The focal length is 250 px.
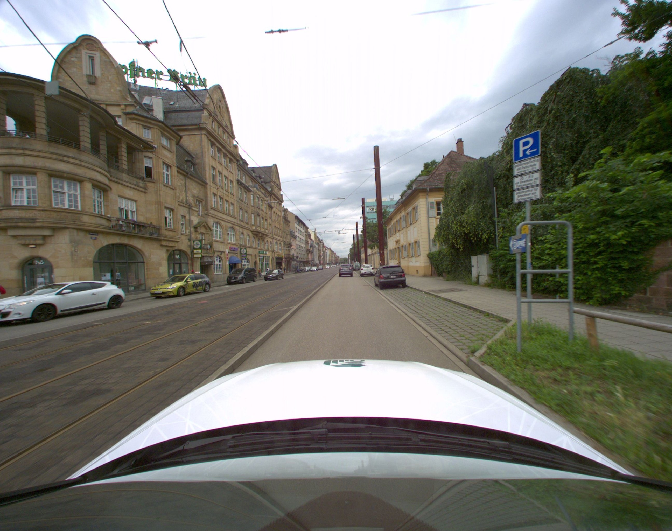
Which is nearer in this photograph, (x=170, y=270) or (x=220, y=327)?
(x=220, y=327)

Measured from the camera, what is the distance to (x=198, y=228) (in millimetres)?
28489

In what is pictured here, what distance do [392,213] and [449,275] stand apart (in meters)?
17.1

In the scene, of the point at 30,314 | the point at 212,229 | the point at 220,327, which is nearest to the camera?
the point at 220,327

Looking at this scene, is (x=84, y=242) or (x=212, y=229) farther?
(x=212, y=229)

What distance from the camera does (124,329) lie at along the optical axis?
6.57 meters

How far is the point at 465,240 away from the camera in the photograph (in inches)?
512

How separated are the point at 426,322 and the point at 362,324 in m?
1.60

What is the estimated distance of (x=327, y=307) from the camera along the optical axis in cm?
899

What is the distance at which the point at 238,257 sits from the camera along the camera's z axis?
3907 cm

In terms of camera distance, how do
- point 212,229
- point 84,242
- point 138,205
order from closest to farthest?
point 84,242
point 138,205
point 212,229

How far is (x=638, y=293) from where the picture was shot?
584 cm

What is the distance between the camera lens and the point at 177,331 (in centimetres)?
590

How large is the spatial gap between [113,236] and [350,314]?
63.7 ft

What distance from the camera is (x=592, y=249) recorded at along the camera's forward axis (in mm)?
6489

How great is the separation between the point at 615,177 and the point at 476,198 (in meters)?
5.69

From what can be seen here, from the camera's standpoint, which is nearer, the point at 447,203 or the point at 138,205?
the point at 447,203

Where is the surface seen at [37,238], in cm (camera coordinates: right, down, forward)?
(-1732, -141, 1436)

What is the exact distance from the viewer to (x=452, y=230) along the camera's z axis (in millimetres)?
12436

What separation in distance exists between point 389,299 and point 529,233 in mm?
5488

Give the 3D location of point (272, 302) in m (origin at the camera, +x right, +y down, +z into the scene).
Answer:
(-2.72, 1.54, 10.07)

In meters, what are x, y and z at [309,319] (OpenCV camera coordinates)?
(-0.87, 1.53, 6.95)

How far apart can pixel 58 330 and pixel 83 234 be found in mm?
13044
